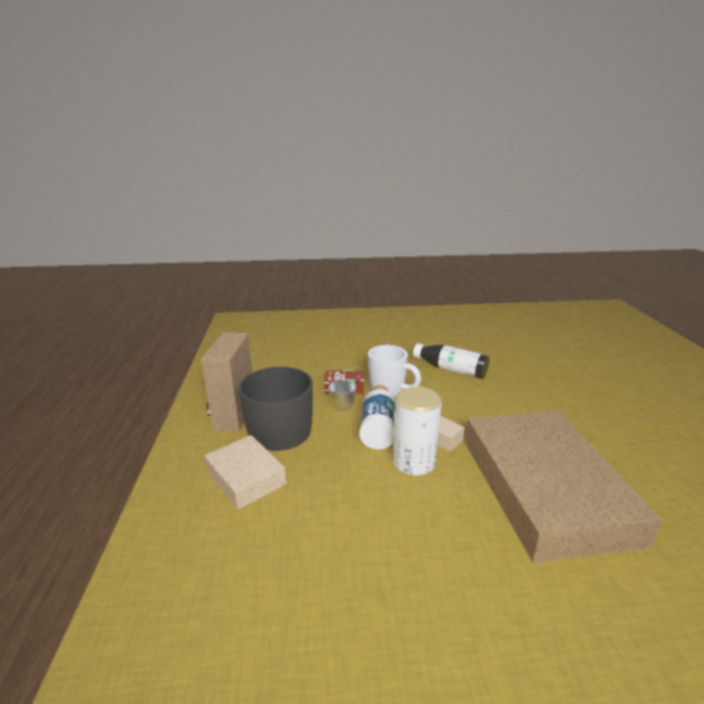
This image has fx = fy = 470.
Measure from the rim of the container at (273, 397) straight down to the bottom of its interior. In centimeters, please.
about 9.0 cm
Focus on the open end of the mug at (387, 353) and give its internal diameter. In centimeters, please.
about 6.5 cm
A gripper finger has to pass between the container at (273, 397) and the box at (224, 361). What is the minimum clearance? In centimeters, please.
about 1.0 cm
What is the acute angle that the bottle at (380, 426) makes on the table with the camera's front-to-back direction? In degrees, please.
about 5°
